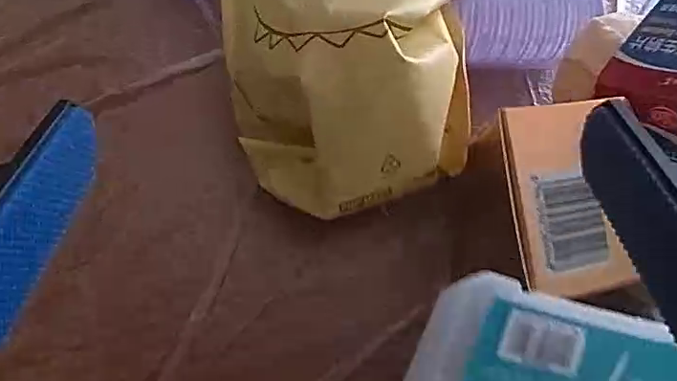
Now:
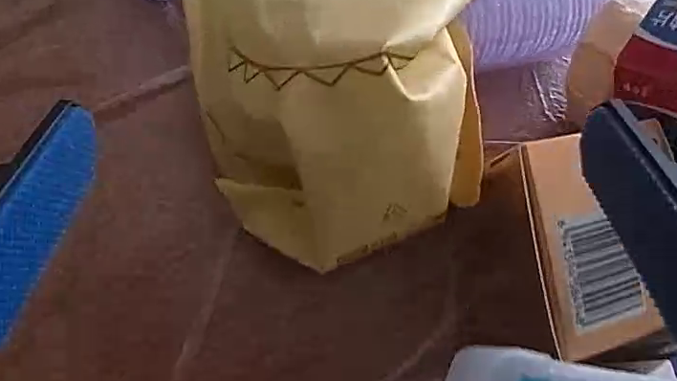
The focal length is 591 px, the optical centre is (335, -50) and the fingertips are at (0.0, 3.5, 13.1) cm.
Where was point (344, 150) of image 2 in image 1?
[349, 110]
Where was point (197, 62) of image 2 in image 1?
[228, 38]
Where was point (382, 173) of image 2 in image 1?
[377, 129]
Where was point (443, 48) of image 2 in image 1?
[437, 28]
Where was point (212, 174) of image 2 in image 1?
[236, 137]
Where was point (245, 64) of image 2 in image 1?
[270, 34]
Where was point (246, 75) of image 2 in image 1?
[270, 42]
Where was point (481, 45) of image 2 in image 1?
[474, 42]
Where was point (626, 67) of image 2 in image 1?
[605, 83]
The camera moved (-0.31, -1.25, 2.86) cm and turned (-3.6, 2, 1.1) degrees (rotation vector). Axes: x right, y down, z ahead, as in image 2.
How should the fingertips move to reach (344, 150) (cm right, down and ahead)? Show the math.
Match in image 1: (349, 110)
Lens distortion: small
Corrected for the turn = (349, 110) rotated by (3.6, -2, -1.1) degrees = (331, 71)
Parallax in y = 71 - 150 = -79 px
Pixels from centre = 71 - (-50) = 121 px
Depth = (focal length * move down - pixels from centre * move ahead) / parallax = (591 * (-1.25) - 121 * 2.86) / (-79) = (-738.75 - 346.06) / (-79) = -1084.81 / (-79) = 13.7 cm
Right of the camera ≈ 0.2 cm
Down from the camera ≈ 4.8 cm
From the fingertips = (right, down, depth) - fingertips = (0.2, 4.8, 13.7) - (0.0, 3.5, 13.1) = (0.2, 1.3, 0.6) cm
Between the fingers? maybe
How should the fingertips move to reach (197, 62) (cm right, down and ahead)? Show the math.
Match in image 1: (228, 38)
Lens distortion: small
Corrected for the turn = (228, 38) rotated by (3.6, -2, -1.1) degrees = (209, 3)
Parallax in y = 3 - 62 = -59 px
Pixels from centre = 3 - (-50) = 53 px
Depth = (focal length * move down - pixels from centre * move ahead) / parallax = (591 * (-1.25) - 53 * 2.86) / (-59) = (-738.75 - 151.58) / (-59) = -890.33 / (-59) = 15.1 cm
Right of the camera ≈ -3.6 cm
Down from the camera ≈ 3.0 cm
From the fingertips = (right, down, depth) - fingertips = (-3.6, 3.0, 15.1) - (0.0, 3.5, 13.1) = (-3.6, -0.5, 2.0) cm
Between the fingers? no
